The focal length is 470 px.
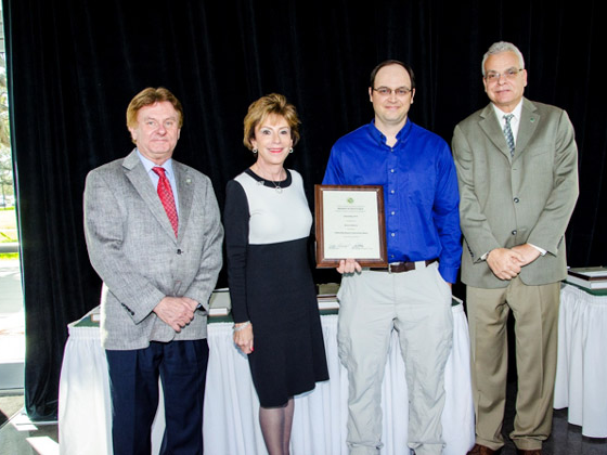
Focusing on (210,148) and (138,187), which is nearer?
(138,187)

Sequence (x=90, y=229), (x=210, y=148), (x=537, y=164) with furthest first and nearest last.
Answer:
(x=210, y=148) → (x=537, y=164) → (x=90, y=229)

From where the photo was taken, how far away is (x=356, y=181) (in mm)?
2095

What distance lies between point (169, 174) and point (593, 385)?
2482mm

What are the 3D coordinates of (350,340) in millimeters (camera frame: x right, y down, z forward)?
(208, 499, 2076)

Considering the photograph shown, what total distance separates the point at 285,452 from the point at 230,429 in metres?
0.42

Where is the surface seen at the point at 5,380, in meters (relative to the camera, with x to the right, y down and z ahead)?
(-2.15, 1.11, 3.49)

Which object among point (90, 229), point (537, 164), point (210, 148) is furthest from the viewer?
point (210, 148)

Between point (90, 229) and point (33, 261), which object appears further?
point (33, 261)

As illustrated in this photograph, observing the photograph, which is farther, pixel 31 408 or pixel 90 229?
pixel 31 408

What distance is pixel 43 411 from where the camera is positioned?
311cm

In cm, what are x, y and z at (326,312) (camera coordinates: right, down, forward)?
(12, 44, 242)

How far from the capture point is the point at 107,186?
1.84 metres

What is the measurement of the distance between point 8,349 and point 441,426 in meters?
3.15

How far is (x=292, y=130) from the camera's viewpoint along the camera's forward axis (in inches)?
79.3

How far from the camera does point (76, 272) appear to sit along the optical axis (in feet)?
10.1

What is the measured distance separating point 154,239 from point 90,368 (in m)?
0.92

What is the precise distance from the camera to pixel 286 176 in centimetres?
204

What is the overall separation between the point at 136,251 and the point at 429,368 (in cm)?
133

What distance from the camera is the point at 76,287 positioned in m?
3.09

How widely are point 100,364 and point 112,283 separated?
715 mm

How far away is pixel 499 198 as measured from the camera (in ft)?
7.26

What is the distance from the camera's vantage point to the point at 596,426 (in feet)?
8.43
